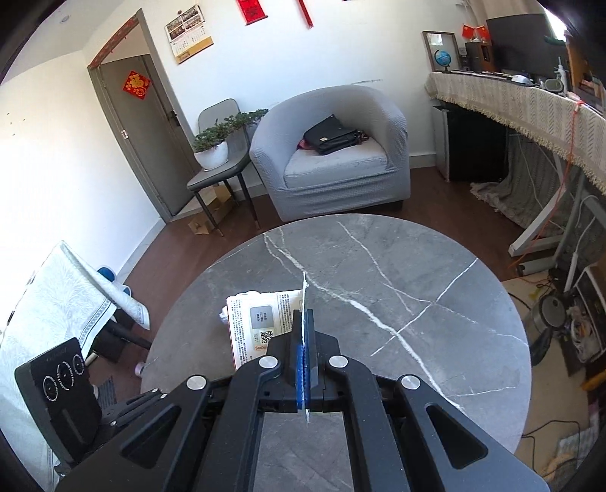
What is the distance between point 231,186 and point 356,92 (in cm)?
119.9

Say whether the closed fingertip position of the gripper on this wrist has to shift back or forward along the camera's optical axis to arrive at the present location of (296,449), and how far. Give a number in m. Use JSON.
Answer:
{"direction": "forward", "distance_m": 0.023}

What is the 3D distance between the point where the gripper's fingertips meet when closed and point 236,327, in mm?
44

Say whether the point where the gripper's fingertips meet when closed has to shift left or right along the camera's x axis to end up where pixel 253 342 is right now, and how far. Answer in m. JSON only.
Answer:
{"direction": "left", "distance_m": 0.032}

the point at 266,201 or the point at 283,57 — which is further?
the point at 266,201

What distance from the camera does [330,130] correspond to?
114.7cm

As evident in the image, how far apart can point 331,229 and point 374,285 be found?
0.131 m

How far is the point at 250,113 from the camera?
4.004 feet

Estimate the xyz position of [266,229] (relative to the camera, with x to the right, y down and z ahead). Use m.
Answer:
(-0.221, -0.162, 1.421)

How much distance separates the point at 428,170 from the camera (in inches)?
54.53

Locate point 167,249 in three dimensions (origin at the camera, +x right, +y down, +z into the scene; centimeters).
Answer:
(-113.6, -4.8, 172.4)

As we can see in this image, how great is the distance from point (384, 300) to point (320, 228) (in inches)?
6.67

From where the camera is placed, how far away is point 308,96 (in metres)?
1.175

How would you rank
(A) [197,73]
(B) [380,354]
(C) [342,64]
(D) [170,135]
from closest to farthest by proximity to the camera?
(B) [380,354]
(C) [342,64]
(A) [197,73]
(D) [170,135]

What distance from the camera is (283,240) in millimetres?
377

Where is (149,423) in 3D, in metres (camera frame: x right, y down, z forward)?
(-0.044, 0.048, 0.042)

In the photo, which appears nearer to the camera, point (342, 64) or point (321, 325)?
point (321, 325)

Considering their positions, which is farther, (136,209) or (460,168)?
(136,209)

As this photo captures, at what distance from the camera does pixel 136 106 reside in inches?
62.88

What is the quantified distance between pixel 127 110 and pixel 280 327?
2.707 meters

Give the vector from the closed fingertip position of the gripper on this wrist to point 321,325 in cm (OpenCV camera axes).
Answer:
(2.0, 4.0, 11.6)

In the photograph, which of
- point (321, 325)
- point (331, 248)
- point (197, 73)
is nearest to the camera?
point (321, 325)

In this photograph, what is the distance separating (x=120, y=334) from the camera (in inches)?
25.17

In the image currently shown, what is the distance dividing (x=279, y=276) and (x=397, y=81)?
1491mm

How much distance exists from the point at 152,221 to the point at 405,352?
8.219ft

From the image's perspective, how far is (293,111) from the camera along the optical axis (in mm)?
1182

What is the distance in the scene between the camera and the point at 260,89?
1.233m
